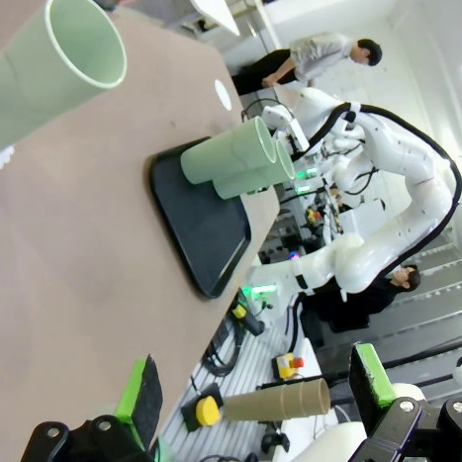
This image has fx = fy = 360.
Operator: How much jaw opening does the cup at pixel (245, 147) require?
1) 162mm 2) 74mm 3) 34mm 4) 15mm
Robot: 2
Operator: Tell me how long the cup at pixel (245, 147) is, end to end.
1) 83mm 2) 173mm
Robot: 2
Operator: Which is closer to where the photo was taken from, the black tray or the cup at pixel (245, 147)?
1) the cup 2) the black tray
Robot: 1
